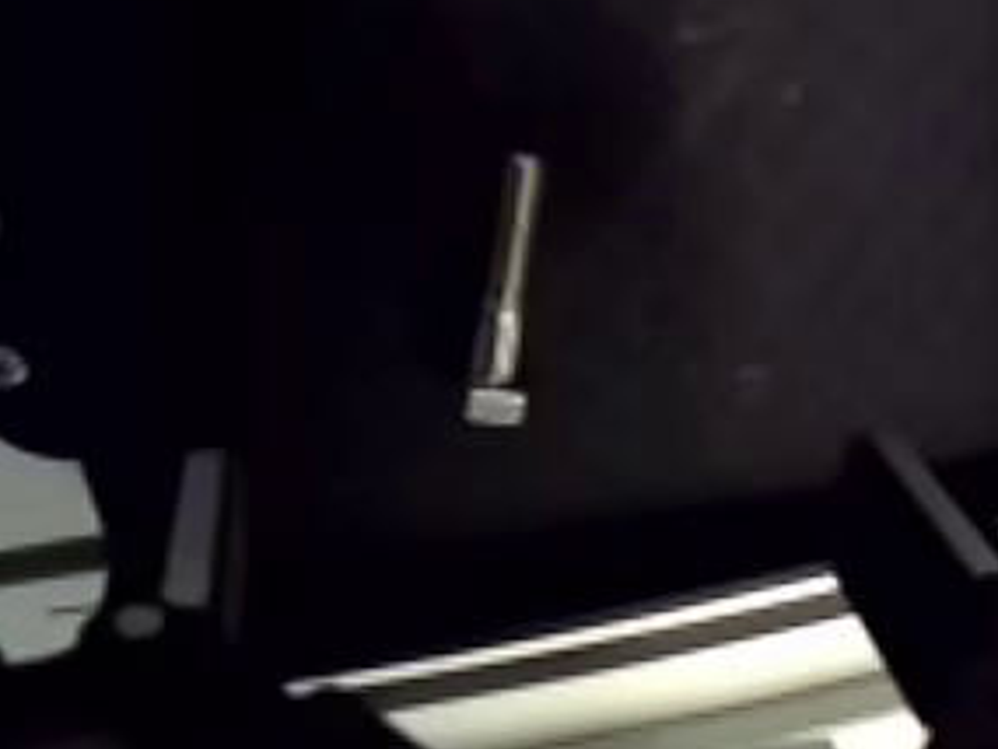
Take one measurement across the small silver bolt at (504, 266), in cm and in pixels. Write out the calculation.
Real span: about 4.7 cm
Endpoints: (494, 426), (512, 154)
Apparent span = sqrt((512 - 494)^2 + (426 - 154)^2) = 273 px
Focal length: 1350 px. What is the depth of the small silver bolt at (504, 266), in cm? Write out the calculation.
Depth = focal length * real span / apparent span = 1350 * 4.7 / 273 = 23.2 cm
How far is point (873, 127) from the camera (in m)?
0.23
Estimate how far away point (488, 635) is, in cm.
26.0
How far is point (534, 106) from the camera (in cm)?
22.6
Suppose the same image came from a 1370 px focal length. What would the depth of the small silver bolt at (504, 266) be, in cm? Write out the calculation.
Depth = focal length * real span / apparent span = 1370 * 4.7 / 273 = 23.6 cm
